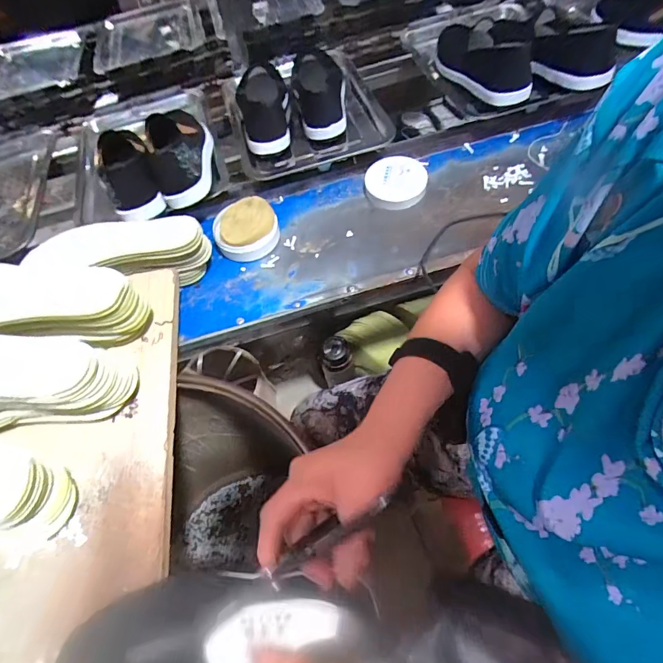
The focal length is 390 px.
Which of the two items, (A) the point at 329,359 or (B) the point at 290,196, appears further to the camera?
(A) the point at 329,359

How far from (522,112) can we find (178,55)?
0.848 m

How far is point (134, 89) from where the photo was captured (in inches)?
40.29

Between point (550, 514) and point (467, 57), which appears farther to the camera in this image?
point (467, 57)

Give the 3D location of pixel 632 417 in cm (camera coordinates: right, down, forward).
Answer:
(15.0, 4.3, 19.5)

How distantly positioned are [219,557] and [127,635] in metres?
0.646

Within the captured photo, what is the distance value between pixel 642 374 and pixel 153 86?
1294 millimetres

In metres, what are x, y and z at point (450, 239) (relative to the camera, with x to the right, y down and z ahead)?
(0.186, -0.144, 0.615)

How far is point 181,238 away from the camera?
2.012ft

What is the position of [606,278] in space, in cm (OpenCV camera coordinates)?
(14.3, -2.8, 20.4)

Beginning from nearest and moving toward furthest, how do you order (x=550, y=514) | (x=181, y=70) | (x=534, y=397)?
1. (x=550, y=514)
2. (x=534, y=397)
3. (x=181, y=70)

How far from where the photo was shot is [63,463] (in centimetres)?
43.7

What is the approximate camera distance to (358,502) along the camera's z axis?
259mm

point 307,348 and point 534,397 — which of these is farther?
point 307,348

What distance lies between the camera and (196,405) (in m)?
0.618

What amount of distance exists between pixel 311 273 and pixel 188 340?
0.208 meters

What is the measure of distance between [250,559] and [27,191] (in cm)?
97.0

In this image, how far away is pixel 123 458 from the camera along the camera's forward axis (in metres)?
0.440

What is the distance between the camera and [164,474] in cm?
42.7

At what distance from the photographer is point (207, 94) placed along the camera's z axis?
34.80 inches

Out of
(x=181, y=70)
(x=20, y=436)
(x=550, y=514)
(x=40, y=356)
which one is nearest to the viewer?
(x=550, y=514)

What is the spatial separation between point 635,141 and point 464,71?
66.2cm

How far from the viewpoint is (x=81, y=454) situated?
44.3cm
